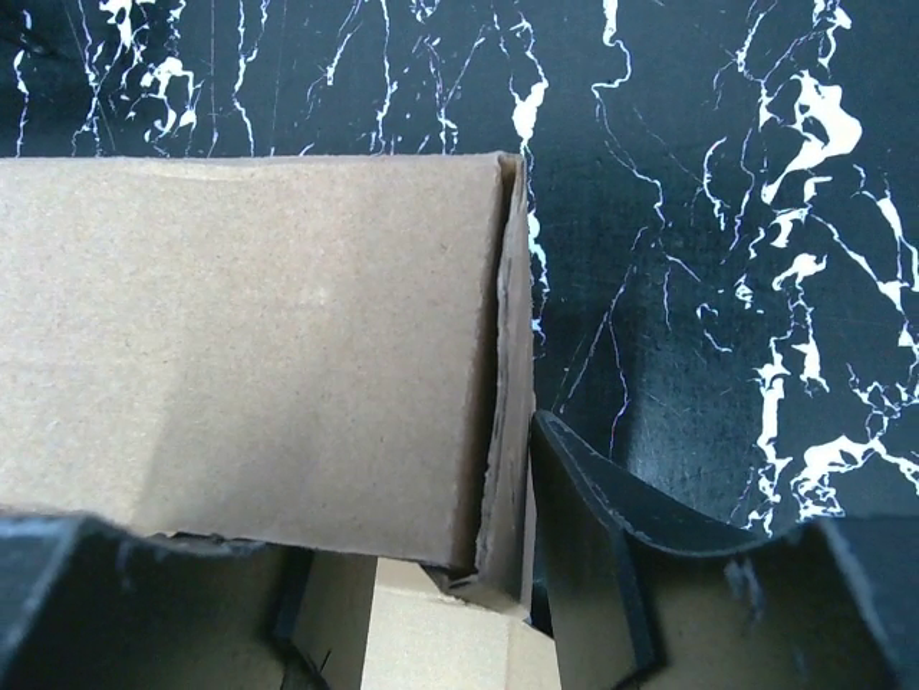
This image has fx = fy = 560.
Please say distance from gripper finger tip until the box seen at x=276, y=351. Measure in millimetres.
The box seen at x=276, y=351 is 76 mm away.
